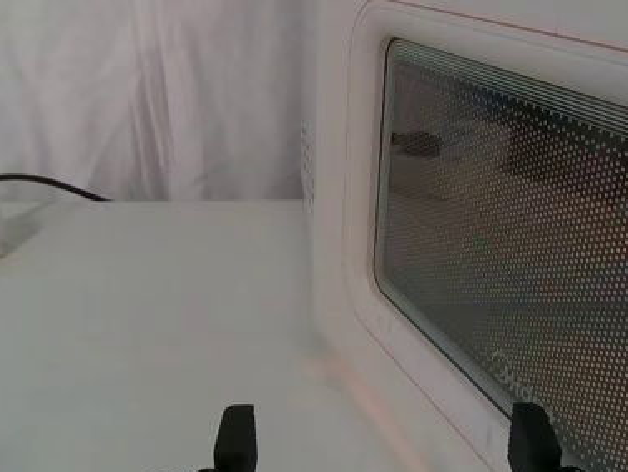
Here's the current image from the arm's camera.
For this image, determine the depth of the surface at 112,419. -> I'd estimate 35.6 cm.
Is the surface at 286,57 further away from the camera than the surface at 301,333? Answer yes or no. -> yes
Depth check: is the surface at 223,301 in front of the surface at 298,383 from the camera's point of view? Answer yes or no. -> no
